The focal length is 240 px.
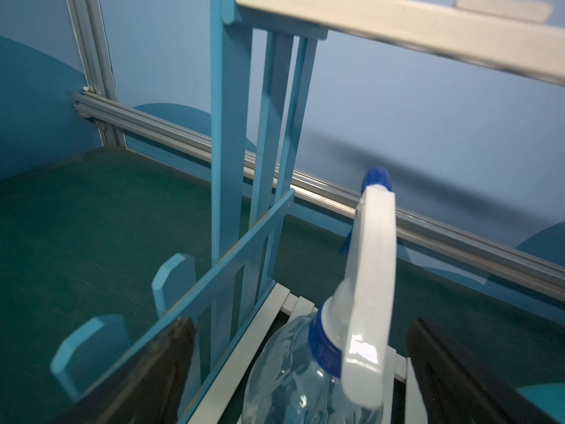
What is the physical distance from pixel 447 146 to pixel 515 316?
0.877ft

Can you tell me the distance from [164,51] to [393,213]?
0.507m

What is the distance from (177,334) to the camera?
0.088 metres

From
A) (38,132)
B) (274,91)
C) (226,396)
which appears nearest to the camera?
(274,91)

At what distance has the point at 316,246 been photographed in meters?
0.401

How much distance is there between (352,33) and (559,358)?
0.478 m

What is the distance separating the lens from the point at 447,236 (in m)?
0.341

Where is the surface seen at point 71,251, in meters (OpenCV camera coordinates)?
(-0.273, 0.046, 0.328)

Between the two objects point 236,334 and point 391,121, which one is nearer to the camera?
point 236,334

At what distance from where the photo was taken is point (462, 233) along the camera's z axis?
1.128 feet

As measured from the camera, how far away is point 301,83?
15.2cm

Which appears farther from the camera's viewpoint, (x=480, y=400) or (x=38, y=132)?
(x=38, y=132)

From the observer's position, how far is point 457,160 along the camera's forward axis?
32.2 centimetres

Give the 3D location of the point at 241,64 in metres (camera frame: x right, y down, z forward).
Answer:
(-0.016, -0.055, 0.093)

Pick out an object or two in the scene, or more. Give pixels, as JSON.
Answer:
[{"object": "clear container", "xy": [295, 379]}]

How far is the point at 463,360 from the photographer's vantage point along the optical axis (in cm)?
6.9

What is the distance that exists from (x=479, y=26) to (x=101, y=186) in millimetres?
535

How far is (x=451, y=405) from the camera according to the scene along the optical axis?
0.240 ft
